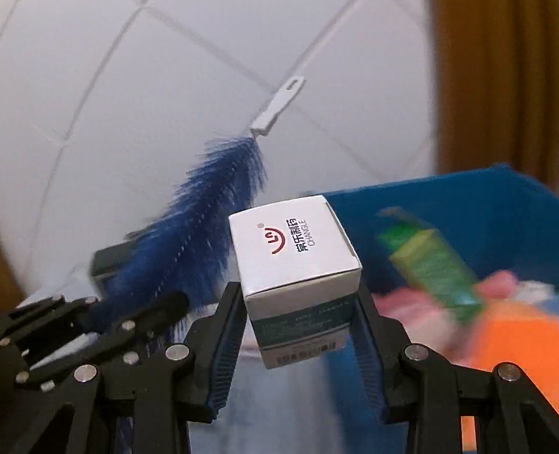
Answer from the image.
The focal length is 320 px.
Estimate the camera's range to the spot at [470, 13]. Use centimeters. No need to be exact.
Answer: 54 centimeters.
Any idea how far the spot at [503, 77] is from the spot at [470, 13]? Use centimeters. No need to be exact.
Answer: 18 centimeters.
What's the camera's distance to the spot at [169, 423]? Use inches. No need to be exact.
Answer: 2 inches.
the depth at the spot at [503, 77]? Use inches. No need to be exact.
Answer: 23 inches.
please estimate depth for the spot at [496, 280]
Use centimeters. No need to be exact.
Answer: 45 centimeters.
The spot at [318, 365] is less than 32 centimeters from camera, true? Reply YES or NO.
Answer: NO.
